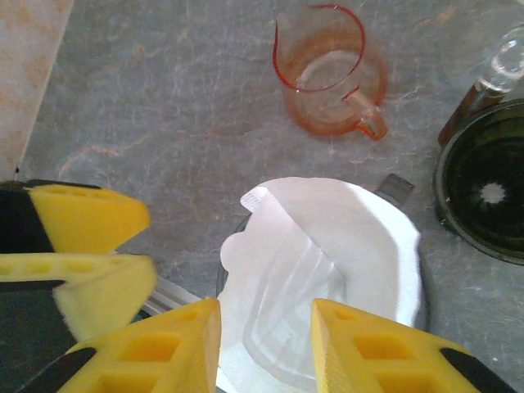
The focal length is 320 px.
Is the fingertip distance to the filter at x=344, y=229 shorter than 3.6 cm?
No
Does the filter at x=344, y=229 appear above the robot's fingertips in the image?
Yes
